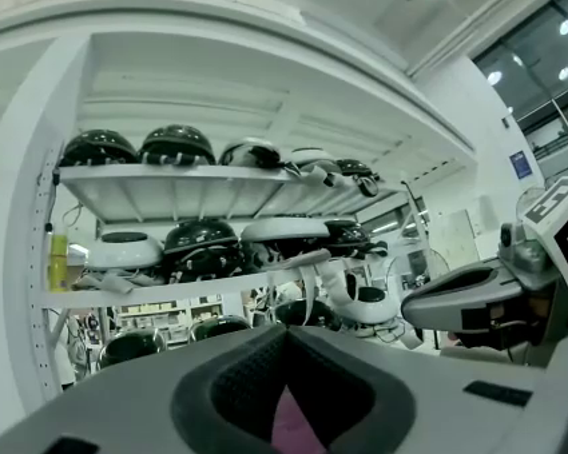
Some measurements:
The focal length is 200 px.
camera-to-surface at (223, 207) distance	45 in
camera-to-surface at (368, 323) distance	36 in
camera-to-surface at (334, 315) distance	35 in
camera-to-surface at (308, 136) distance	88 in
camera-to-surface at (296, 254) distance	30 in
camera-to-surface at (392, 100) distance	60 in
